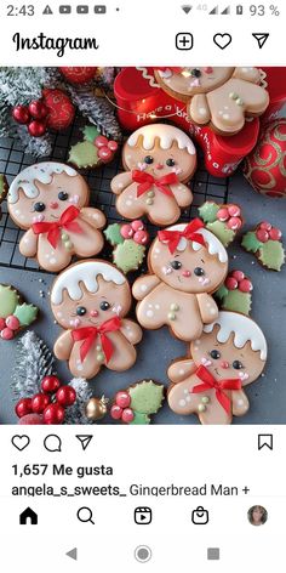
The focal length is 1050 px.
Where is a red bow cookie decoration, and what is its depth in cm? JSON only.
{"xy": [217, 386], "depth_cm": 88.2}
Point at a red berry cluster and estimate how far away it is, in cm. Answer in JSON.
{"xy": [46, 403], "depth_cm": 84.8}
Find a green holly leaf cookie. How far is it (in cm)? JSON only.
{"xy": [146, 397], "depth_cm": 89.1}
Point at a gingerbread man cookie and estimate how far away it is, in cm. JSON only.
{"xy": [182, 281], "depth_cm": 89.4}
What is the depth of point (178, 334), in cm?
88.7
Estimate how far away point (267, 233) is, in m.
0.939
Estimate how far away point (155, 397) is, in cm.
89.2
